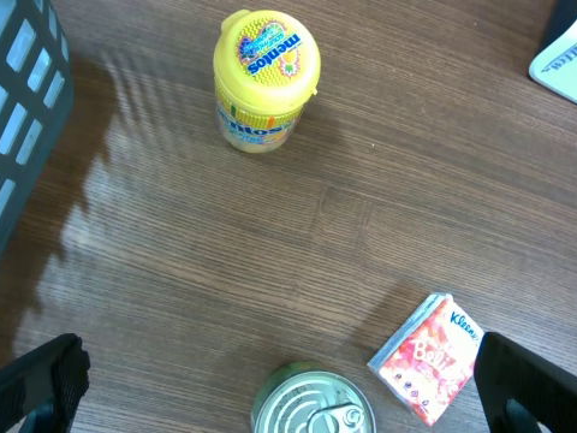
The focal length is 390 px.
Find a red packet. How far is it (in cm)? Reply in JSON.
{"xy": [423, 360], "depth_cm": 25.2}
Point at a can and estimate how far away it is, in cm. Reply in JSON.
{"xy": [266, 61], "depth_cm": 19.7}
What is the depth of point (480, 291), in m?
0.30
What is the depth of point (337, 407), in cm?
23.9
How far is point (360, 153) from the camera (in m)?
0.30
